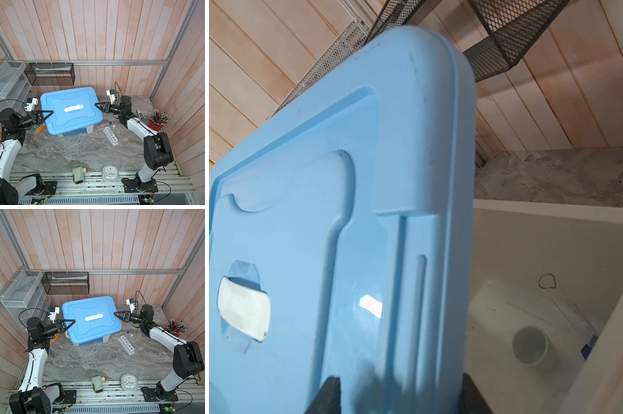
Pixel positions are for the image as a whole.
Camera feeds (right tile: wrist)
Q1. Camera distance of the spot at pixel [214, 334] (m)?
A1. 0.226 metres

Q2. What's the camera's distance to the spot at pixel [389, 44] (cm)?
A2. 10.5 centimetres

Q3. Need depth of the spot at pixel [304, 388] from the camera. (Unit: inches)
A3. 4.6 inches

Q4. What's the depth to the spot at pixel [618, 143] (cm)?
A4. 49.5 centimetres

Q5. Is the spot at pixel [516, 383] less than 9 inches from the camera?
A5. nope

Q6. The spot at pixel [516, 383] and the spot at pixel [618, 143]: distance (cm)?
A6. 38.1 centimetres

